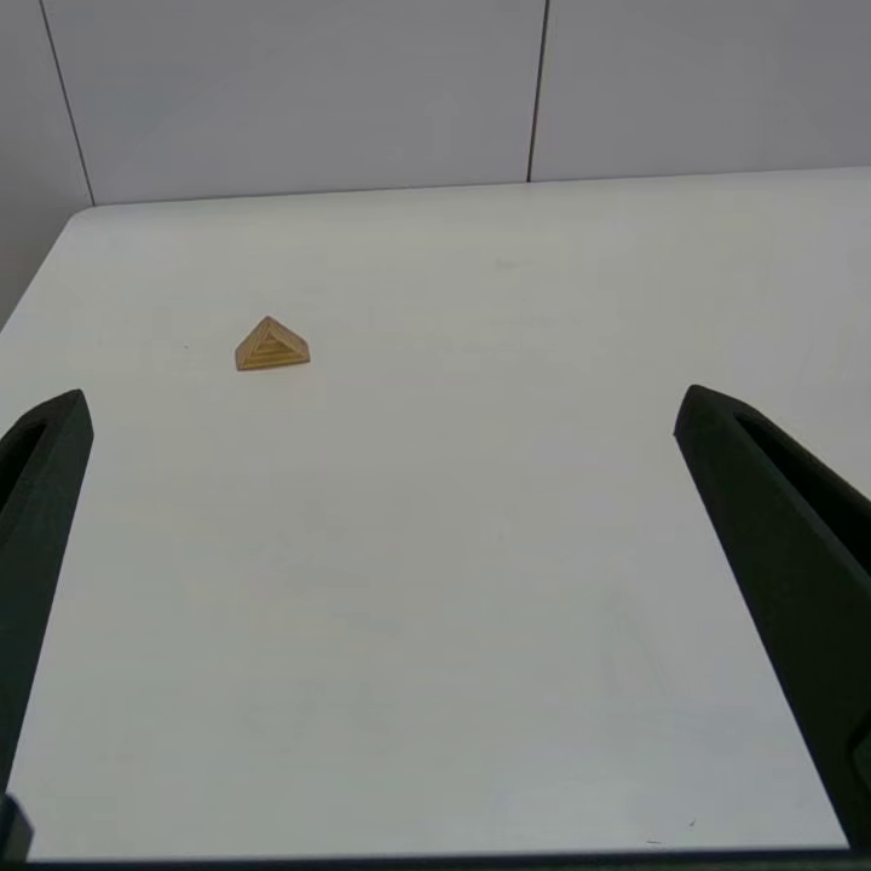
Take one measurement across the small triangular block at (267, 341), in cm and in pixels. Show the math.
True size: about 4.1 cm
Endpoints: (239, 345), (302, 337)
Apparent size = sqrt((302 - 239)^2 + (345 - 337)^2) = 64 px
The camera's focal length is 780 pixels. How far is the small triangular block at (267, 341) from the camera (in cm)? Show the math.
Depth = focal length * true size / apparent size = 780 * 4.1 / 64 = 50.0 cm
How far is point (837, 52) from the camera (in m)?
0.635
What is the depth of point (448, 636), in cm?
34.3
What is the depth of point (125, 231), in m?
0.673
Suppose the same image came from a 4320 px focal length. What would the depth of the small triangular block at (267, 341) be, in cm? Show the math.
Depth = focal length * true size / apparent size = 4320 * 4.1 / 64 = 276.8 cm
